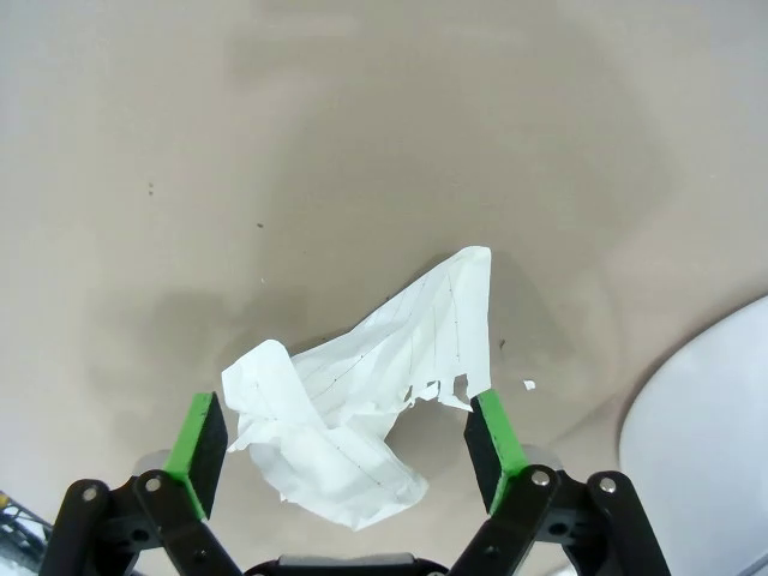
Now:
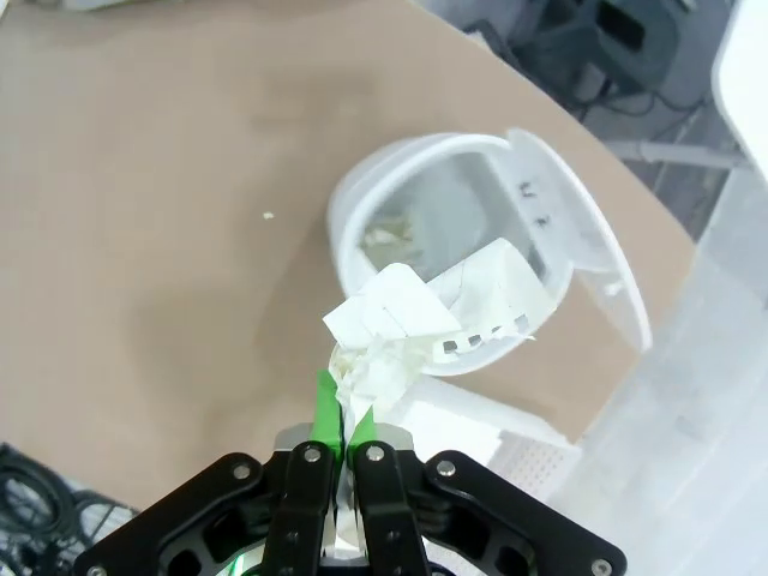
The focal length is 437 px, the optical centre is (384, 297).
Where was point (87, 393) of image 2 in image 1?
hidden
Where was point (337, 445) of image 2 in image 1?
on the gripper
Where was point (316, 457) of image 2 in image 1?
on the gripper
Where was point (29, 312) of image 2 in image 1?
[30, 416]
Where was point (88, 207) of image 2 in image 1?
[107, 296]
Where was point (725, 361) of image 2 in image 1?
out of view
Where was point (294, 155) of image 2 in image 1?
[635, 284]
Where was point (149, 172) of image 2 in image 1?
[261, 254]
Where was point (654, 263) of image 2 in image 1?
out of view
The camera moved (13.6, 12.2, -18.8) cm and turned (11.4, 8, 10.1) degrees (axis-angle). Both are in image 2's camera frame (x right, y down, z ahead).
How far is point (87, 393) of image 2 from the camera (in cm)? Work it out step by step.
Same point in image 1: hidden, so can't triangulate
Estimated depth ≈ 36.0 cm
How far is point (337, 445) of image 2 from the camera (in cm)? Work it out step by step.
Same point in image 1: it moves with the camera, so can't triangulate
Estimated depth ≈ 11.2 cm
